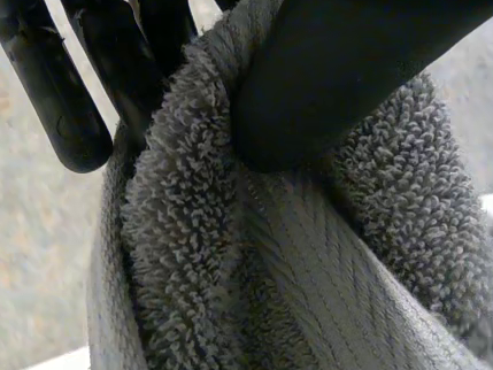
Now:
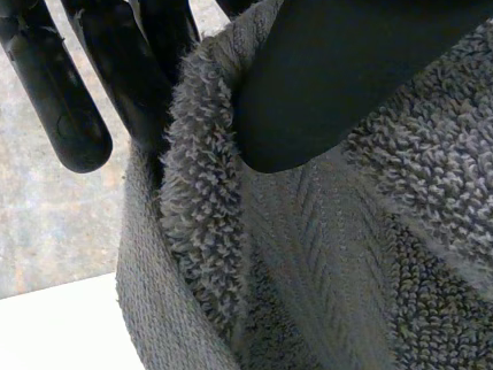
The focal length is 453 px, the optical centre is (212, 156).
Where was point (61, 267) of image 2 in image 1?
out of view
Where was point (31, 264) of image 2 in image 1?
out of view
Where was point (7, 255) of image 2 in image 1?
out of view
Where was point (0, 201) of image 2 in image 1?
out of view
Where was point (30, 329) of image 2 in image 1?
out of view
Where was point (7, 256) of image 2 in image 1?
out of view
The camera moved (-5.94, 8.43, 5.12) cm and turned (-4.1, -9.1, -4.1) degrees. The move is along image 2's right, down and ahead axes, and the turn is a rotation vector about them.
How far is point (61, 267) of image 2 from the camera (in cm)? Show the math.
Match in image 1: out of view, so can't triangulate
Estimated depth ~ 68.9 cm
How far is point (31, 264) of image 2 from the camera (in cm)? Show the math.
Match in image 1: out of view, so can't triangulate
Estimated depth ~ 68.3 cm
